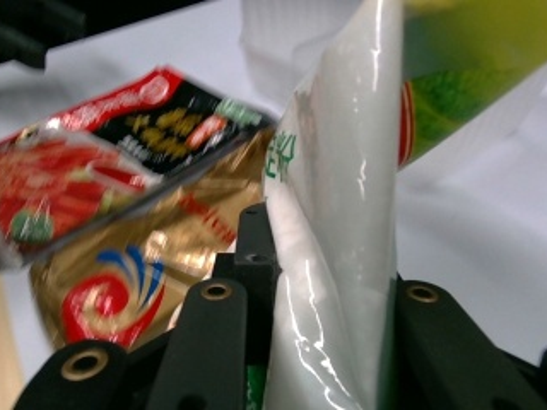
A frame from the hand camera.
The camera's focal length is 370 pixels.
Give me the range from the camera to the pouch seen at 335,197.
7 cm, roughly.

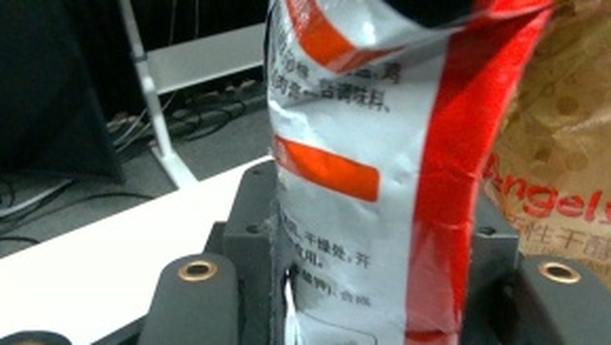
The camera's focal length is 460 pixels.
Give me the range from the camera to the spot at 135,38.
140 cm, roughly.

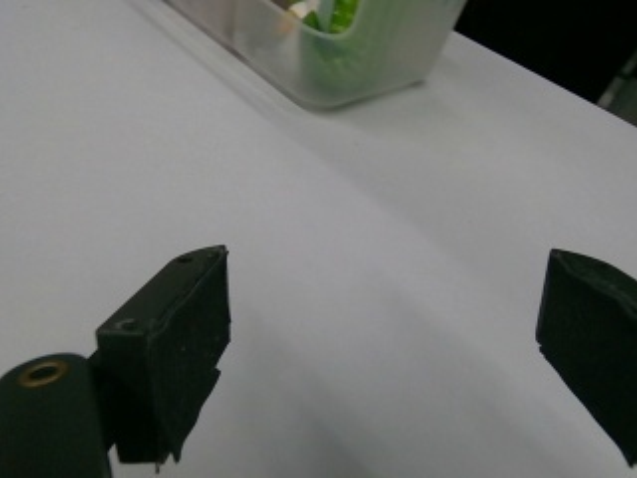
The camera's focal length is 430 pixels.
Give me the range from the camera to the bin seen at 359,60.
25 cm, roughly.

